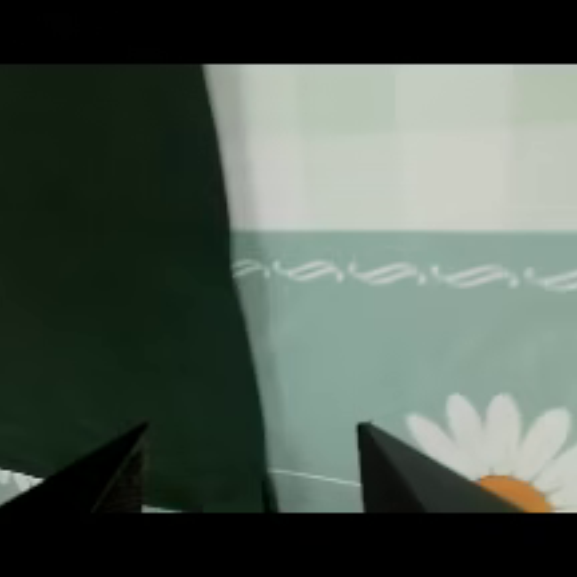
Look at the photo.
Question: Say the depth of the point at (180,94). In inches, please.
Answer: 10.8

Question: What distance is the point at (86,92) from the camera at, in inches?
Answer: 11.4

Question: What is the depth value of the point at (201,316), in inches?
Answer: 12.5

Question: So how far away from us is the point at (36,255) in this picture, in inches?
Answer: 13.3

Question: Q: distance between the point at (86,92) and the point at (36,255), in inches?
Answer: 3.9

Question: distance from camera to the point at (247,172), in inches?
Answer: 11.0

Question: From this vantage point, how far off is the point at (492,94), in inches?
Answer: 9.4

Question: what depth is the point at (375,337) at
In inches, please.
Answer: 11.4

